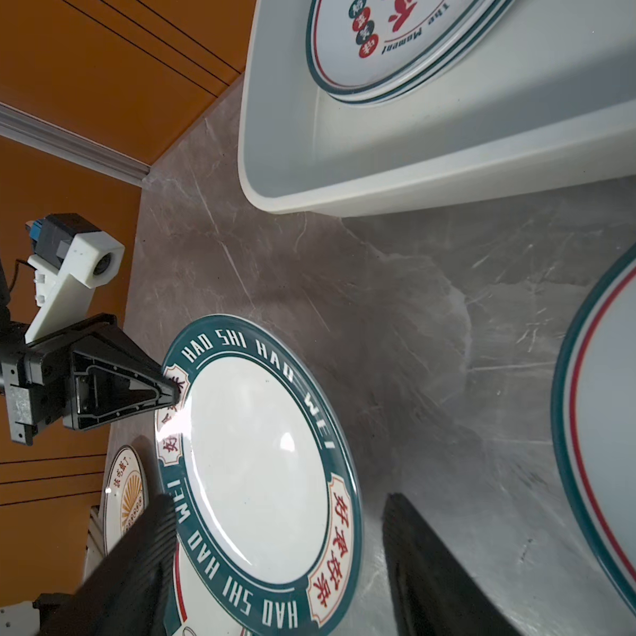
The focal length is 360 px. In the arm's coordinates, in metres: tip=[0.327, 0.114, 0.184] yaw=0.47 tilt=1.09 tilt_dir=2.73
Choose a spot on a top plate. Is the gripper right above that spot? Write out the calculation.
Top plate: at (372, 41)
Where the gripper would land: (509, 462)
Gap right in the picture ~ -0.038 m
Gap up in the picture ~ 0.299 m
Picture right, in the arm's axes = (cos(yaw), sin(yaw)) = (cos(0.47), sin(0.47)) = (0.892, 0.453)
Picture up, in the arm's axes = (-sin(yaw), cos(yaw)) = (-0.453, 0.892)
Move = gap right * picture right + gap up * picture up = -0.038 * (0.892, 0.453) + 0.299 * (-0.453, 0.892) = (-0.169, 0.249) m
Target = tip + move = (0.327, 0.114) + (-0.169, 0.249) = (0.158, 0.363) m
Distance to move = sqrt((-0.169)**2 + 0.249**2) = 0.301 m
Lined up (within 0.02 m)? 0.301 >= 0.02, so no
